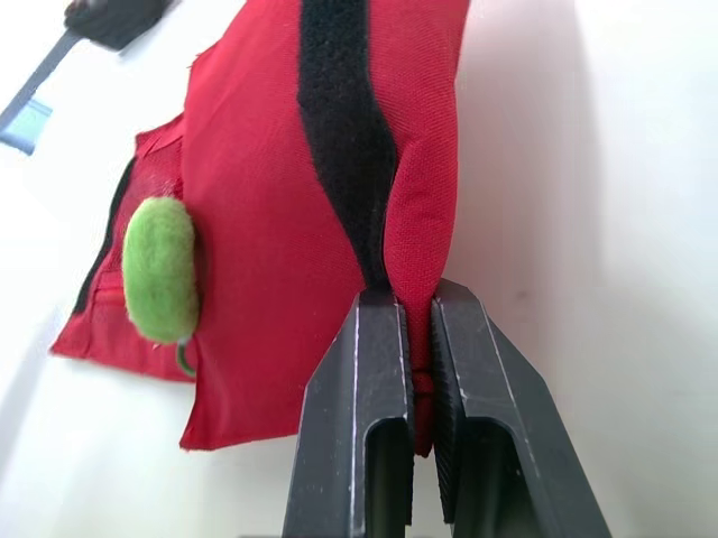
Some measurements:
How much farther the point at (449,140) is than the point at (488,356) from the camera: 2.3 cm.
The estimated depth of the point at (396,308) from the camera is 7.4 cm.
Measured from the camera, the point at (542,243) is 11.2 cm away.
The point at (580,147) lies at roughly 11.9 cm from the camera.
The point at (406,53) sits 9.2 cm from the camera.
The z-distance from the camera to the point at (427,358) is 7.6 cm.
